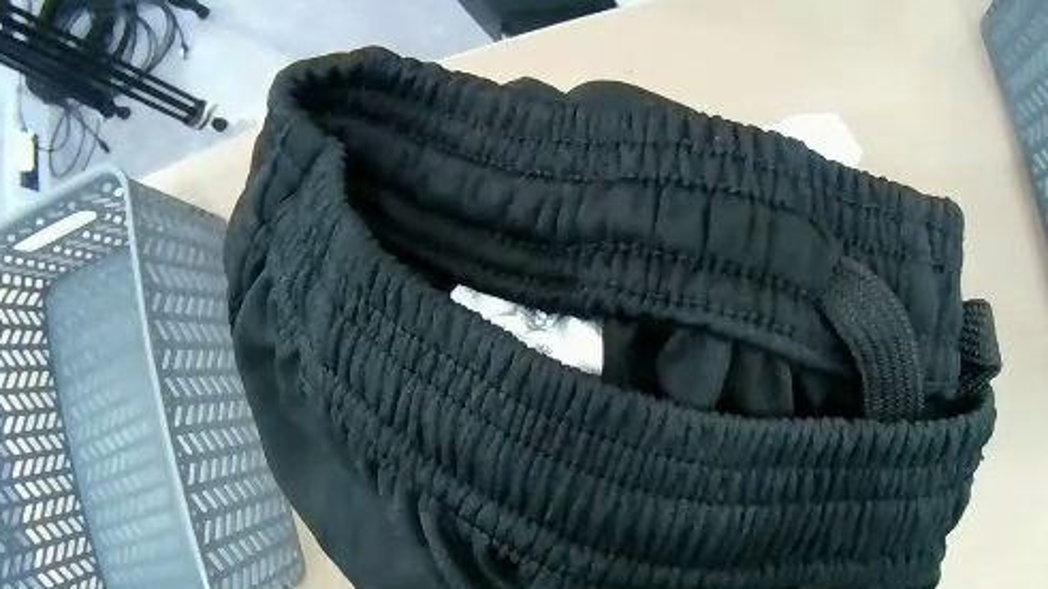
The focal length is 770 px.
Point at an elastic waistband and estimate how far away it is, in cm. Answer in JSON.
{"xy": [613, 400], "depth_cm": 10.3}
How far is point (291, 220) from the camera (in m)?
0.117
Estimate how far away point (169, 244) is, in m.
0.435
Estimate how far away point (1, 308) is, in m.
0.494
